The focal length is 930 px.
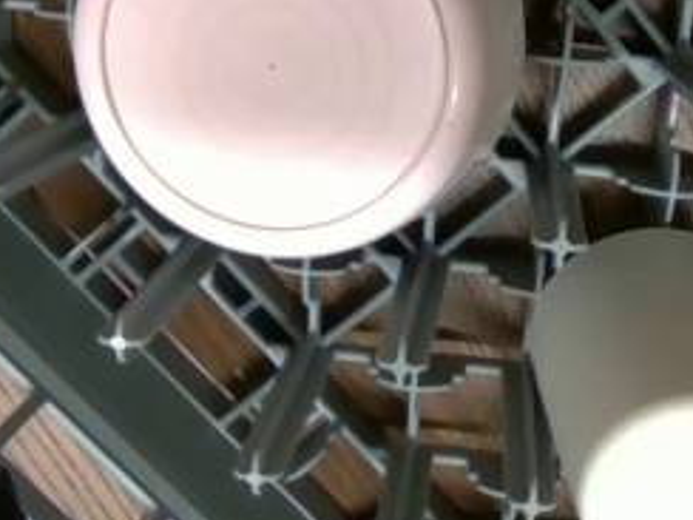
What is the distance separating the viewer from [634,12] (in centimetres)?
27.3

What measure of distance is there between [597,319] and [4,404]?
184mm

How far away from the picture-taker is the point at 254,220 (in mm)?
228

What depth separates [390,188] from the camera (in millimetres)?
218

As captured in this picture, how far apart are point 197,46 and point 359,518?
214 millimetres

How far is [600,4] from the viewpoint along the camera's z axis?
0.277m

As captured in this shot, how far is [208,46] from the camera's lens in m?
0.213

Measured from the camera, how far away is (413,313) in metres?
0.291

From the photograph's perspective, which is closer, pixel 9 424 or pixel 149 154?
pixel 149 154

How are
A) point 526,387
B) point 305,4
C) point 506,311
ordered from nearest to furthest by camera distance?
point 305,4, point 526,387, point 506,311

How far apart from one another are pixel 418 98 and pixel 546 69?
93mm

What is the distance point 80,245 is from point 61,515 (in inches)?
3.62

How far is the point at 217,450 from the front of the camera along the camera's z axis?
33.7 centimetres

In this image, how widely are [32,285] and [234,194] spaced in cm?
12.2

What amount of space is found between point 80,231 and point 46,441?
0.071 m

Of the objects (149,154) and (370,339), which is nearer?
(149,154)

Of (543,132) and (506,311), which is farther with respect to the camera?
(506,311)

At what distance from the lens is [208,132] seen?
0.220 m

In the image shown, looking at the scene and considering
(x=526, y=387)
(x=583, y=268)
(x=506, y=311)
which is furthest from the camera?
(x=506, y=311)

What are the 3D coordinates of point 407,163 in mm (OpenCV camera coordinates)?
(15, -23, 214)

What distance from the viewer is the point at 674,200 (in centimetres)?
28.6

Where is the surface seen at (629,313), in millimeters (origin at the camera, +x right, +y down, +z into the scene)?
(75, 14, 239)

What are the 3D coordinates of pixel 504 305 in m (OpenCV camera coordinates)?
(0.057, 0.016, 0.326)
